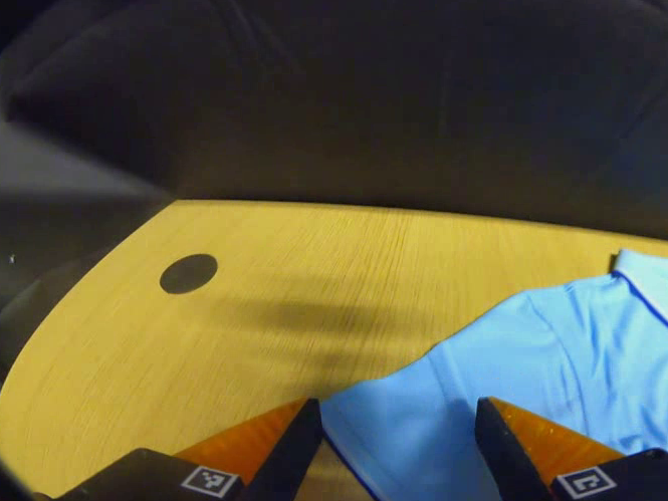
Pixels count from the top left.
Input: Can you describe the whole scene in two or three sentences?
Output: A yellowish wooden tabletop fills the middle of the view, with a light blue piece of clothing spread over its right side. Two black and orange gripper fingers bearing black-and-white square markers reach in from the bottom edge. The area beyond the table is dark.
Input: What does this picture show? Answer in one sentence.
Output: A gripper with orange and black fingers is held over a light blue garment lying on a pale wooden surface.
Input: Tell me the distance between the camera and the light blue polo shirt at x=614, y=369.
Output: 4.7 in
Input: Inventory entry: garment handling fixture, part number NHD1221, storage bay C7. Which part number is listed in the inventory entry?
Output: NHD1221
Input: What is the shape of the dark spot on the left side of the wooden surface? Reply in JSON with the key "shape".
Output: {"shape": "oval"}
